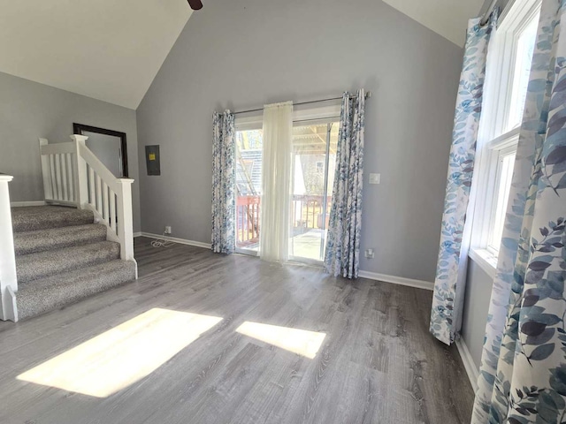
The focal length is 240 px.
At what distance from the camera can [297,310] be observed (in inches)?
86.4

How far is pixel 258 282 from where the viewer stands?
279cm

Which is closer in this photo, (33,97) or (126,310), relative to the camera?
(126,310)

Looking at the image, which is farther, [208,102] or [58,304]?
[208,102]

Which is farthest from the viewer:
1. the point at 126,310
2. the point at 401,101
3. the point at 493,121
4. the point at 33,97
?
the point at 33,97

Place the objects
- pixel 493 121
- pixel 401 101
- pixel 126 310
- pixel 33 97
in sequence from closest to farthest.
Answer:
pixel 493 121 < pixel 126 310 < pixel 401 101 < pixel 33 97

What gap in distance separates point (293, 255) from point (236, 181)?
1.47m

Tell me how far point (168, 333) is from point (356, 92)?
9.99ft

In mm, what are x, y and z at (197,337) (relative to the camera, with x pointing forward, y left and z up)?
(1772, 624, -922)

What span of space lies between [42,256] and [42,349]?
118 cm

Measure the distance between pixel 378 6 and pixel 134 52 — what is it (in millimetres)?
3612

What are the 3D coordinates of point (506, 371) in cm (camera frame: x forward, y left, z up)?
(71, -65, -47)

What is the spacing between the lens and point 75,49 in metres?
3.43

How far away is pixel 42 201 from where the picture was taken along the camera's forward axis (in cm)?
369

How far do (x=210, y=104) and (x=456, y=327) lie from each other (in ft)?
13.4

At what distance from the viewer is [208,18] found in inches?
142

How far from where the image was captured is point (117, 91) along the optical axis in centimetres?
423

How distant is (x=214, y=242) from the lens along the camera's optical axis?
3.92 metres

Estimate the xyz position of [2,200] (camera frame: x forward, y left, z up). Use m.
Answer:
(1.85, 2.14, 0.09)

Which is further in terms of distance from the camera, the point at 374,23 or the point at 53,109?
the point at 53,109

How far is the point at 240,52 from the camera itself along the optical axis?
3.51m

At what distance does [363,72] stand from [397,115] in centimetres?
64

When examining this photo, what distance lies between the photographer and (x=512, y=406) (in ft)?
2.04
